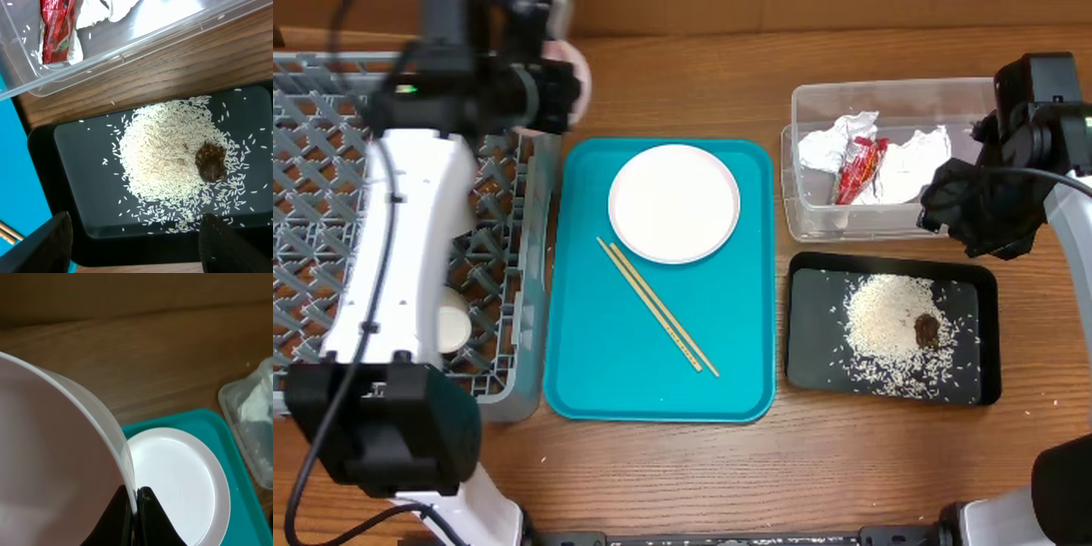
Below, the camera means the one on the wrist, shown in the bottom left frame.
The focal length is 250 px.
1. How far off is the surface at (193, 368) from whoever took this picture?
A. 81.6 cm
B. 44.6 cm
B
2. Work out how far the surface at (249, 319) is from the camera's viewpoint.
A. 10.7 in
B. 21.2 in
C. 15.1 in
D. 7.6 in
B
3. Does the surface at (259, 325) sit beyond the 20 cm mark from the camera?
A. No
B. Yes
B
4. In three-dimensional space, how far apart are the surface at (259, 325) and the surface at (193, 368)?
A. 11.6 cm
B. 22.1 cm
B
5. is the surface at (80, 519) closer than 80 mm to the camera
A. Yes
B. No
B
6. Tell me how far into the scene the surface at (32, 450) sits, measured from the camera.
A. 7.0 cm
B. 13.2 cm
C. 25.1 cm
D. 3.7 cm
B
